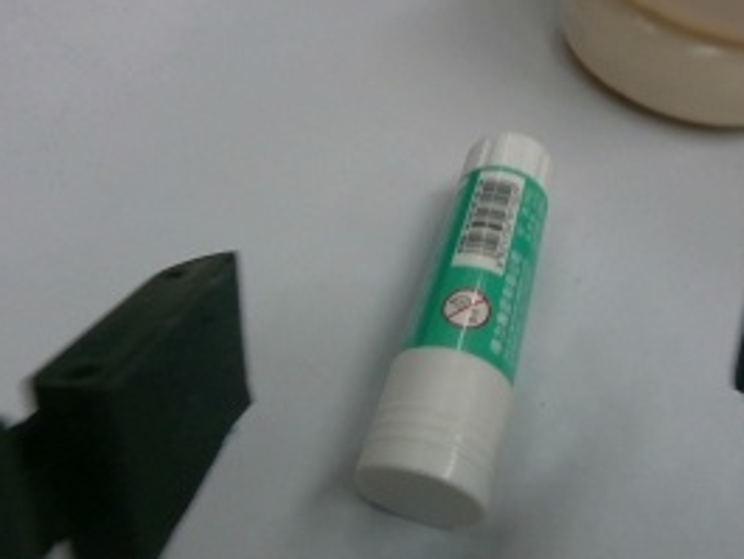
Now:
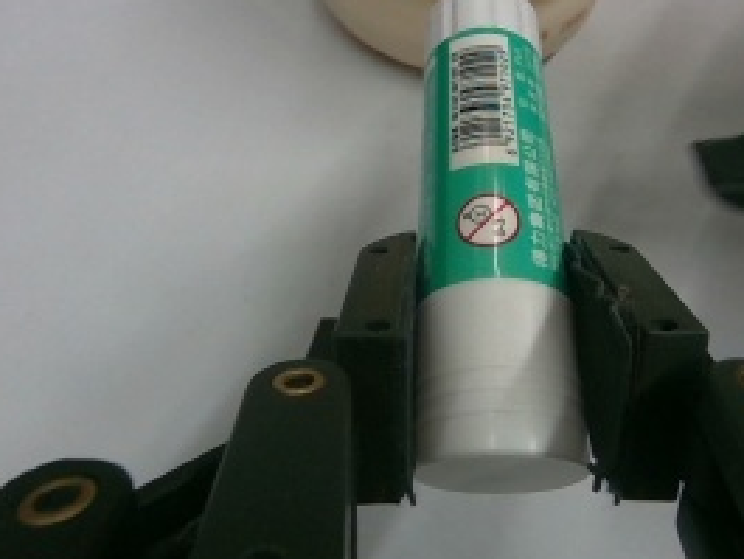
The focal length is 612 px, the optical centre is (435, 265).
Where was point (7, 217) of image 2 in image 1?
[273, 171]
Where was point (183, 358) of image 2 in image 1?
hidden
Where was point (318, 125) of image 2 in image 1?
[552, 143]
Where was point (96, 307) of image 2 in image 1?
[347, 259]
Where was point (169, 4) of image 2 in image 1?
[420, 29]
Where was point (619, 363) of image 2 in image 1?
on the gripper
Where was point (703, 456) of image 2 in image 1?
on the gripper
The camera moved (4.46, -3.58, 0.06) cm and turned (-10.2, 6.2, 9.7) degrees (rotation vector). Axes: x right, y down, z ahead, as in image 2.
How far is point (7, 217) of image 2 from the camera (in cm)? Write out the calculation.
Same point in image 1: (273, 171)
Lens distortion: small
Without the rotation = (273, 171) rotated by (10.2, -6.2, -9.7) degrees = (167, 87)
Parallax in x = 167 - 7 = 160 px
Pixels from centre = 167 - 435 = -268 px
Depth = (focal length * move right - pixels from centre * move ahead) / parallax = (612 * 4.46 - (-268) * 0.06) / 160 = (2729.52 - (-16.08)) / 160 = 2745.6 / 160 = 17.2 cm
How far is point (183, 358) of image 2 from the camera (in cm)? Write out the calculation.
Same point in image 1: hidden, so can't triangulate
Depth ≈ 15.4 cm
